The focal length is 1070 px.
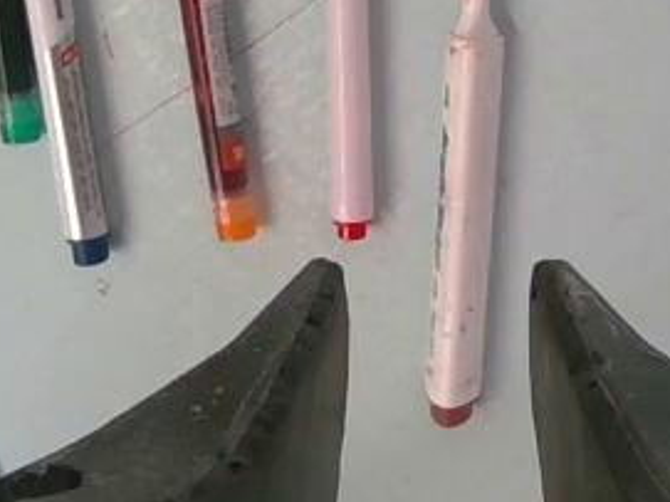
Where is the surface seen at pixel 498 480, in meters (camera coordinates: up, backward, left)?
(-0.056, -0.266, -0.041)

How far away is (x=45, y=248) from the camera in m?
0.28

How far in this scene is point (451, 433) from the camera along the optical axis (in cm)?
26.6

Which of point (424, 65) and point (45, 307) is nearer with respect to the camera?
point (424, 65)

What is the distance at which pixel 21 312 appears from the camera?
291 mm

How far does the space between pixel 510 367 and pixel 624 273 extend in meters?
0.04

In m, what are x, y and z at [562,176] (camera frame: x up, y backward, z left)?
(0.017, -0.235, -0.051)

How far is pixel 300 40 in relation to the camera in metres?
0.24

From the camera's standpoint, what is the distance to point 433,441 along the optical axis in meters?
0.27

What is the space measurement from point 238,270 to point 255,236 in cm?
1.1

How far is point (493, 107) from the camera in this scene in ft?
0.75

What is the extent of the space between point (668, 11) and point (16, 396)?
198mm

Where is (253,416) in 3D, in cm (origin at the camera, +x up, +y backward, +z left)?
(-1.4, -9.5, 0.7)

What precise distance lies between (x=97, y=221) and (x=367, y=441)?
0.09m

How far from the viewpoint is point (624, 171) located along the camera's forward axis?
230 millimetres

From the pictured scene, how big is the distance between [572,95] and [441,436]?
92mm

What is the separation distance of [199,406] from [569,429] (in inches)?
1.59

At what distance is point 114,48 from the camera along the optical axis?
25.7 cm

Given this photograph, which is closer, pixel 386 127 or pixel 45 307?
pixel 386 127

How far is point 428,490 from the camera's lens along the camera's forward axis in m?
0.27
